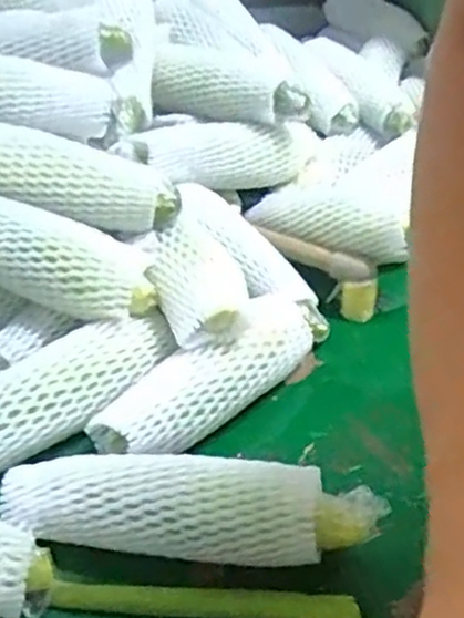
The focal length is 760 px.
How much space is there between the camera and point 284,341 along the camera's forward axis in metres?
0.623

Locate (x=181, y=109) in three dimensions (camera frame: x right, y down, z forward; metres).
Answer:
(-0.057, -0.219, 0.865)

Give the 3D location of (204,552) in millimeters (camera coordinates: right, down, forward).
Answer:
(-18, 155, 475)

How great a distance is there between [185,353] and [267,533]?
0.172m

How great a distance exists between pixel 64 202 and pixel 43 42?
0.620ft

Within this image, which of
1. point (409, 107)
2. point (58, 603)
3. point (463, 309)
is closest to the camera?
point (463, 309)

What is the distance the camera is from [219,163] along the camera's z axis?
775 millimetres

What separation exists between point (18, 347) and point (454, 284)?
41.3cm

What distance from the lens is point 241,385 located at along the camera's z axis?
593mm

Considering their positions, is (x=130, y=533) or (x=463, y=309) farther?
(x=130, y=533)

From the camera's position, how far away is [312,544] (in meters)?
0.464

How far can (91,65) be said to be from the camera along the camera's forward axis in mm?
727

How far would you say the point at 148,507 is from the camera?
474mm

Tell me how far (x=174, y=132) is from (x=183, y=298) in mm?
257

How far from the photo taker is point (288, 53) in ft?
3.383

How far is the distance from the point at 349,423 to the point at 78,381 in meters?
0.219

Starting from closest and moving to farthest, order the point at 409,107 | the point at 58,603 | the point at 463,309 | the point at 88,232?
the point at 463,309
the point at 58,603
the point at 88,232
the point at 409,107

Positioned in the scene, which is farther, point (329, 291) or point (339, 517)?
point (329, 291)

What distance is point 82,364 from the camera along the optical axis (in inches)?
22.81

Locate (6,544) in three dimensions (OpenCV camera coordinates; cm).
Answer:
(-13.7, 14.3, 44.9)

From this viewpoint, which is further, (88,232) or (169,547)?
(88,232)

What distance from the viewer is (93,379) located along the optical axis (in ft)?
1.901

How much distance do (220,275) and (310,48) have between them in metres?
0.522
